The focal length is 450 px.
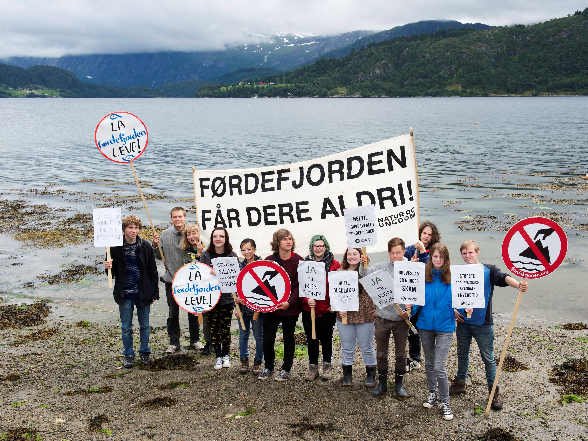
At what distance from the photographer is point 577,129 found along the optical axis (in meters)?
66.1

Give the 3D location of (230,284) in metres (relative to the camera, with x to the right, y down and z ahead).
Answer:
(-1.08, 1.09, 7.72)

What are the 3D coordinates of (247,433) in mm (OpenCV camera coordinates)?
(-648, 2973, 6324)

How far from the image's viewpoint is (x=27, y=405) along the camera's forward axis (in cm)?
699

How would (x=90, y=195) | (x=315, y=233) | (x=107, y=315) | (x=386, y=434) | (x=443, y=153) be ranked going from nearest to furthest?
(x=386, y=434) < (x=315, y=233) < (x=107, y=315) < (x=90, y=195) < (x=443, y=153)

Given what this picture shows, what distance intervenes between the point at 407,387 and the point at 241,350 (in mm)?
2935

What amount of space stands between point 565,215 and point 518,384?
55.4 ft

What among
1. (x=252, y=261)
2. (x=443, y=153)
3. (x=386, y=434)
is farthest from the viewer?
(x=443, y=153)

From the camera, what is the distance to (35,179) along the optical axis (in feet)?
109

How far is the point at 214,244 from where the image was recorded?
796 centimetres

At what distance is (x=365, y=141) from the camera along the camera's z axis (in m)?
55.8

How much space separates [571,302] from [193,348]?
33.2 feet

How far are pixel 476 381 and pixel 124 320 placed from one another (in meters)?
6.31

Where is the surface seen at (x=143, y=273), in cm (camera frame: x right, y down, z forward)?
(-266, 93, 807)

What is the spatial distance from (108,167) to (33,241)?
24567 mm

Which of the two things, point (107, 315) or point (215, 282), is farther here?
point (107, 315)

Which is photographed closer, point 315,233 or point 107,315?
point 315,233

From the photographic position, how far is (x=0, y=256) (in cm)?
1602

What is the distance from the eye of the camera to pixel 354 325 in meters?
7.32

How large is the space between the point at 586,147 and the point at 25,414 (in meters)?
55.5

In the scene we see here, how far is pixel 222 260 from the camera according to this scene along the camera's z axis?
768cm

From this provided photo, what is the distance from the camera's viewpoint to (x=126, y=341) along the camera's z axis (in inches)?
329

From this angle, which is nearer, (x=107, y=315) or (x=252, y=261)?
(x=252, y=261)
